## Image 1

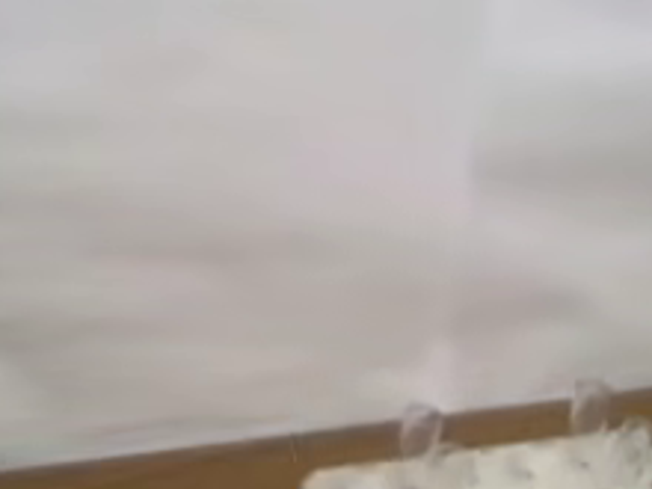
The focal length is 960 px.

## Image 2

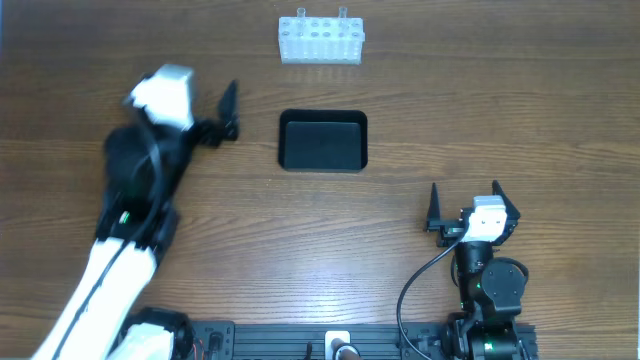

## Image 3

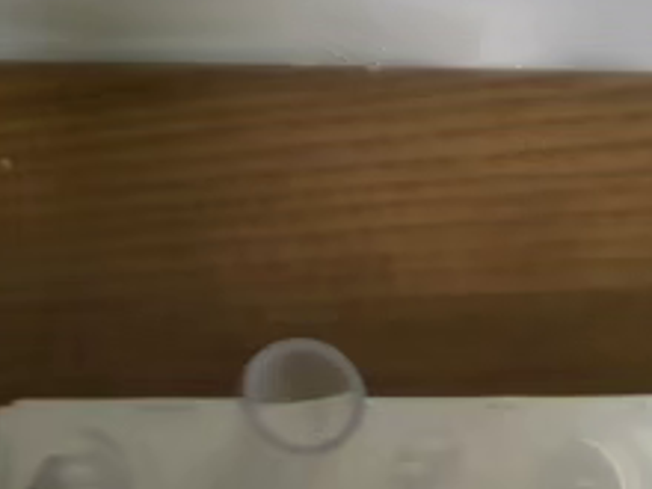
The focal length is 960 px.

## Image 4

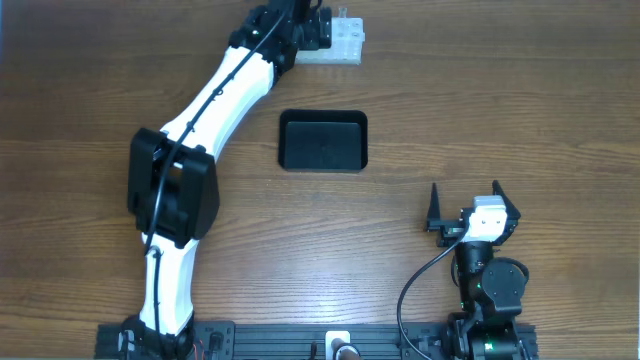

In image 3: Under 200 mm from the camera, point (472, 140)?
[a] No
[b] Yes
a
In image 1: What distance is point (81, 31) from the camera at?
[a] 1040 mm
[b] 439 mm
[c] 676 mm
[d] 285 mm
b
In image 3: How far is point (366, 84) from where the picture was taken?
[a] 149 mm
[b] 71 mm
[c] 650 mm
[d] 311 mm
d
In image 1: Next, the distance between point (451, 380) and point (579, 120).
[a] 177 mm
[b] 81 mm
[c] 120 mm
a
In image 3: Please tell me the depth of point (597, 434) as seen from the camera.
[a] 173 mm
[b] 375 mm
a
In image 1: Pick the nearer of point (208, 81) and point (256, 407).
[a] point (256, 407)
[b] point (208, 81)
b
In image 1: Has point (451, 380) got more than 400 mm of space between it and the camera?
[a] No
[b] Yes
b
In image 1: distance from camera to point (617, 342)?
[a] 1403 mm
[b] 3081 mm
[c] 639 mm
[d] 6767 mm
c
